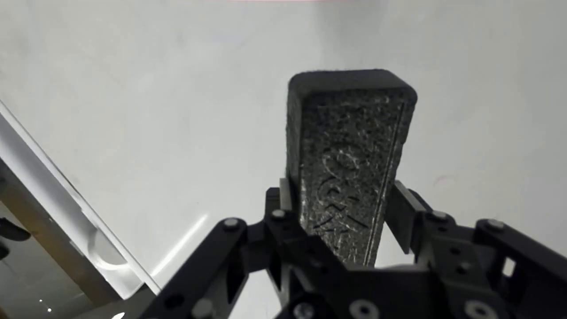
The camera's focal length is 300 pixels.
<question>The black eraser at (350, 146) is how far from the camera?</question>
<answer>About 131 mm.</answer>
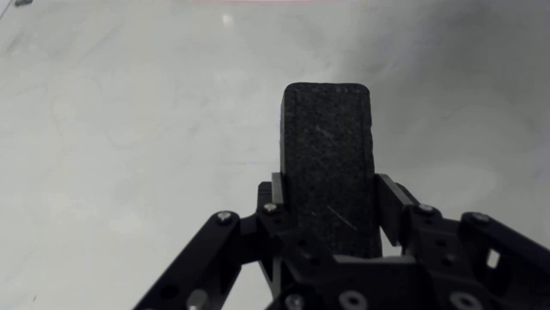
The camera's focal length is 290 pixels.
<question>The spot at pixel (322, 181) is how far from the camera?</question>
<answer>About 159 mm.</answer>
